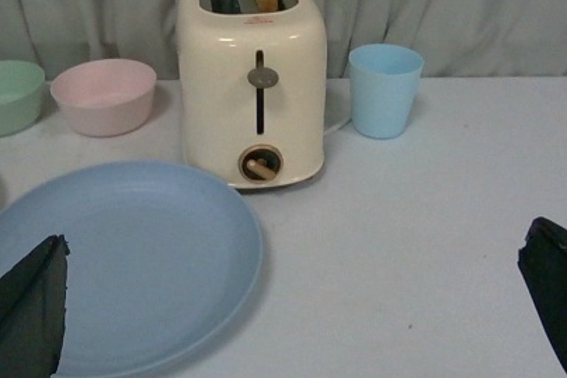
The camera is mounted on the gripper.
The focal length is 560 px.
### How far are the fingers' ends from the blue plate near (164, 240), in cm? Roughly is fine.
Approximately 38 cm.

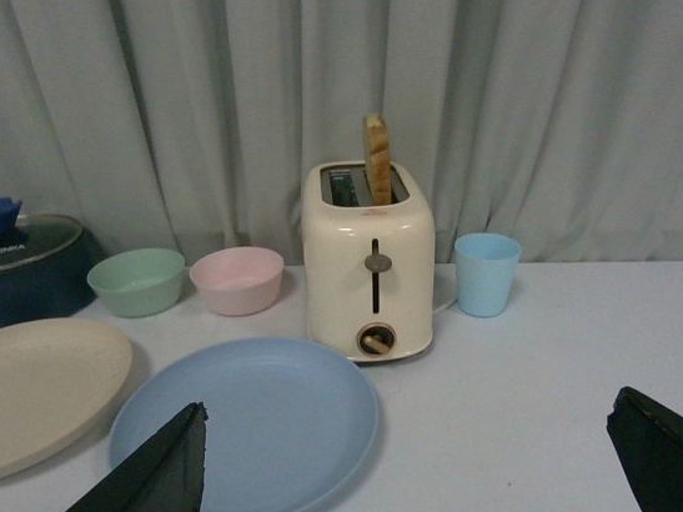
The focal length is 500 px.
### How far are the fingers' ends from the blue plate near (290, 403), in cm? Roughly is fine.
Approximately 39 cm.

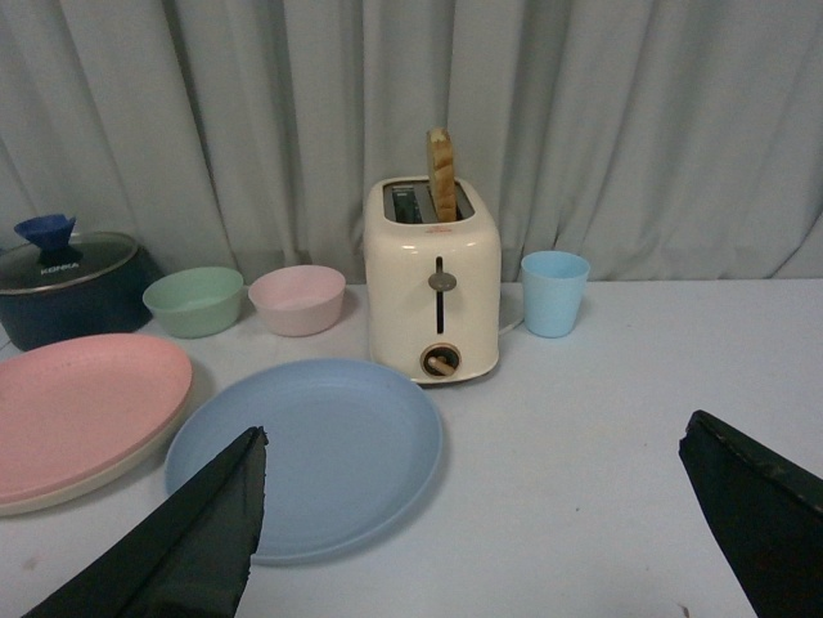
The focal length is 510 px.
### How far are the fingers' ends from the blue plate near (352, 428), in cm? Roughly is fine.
Approximately 39 cm.

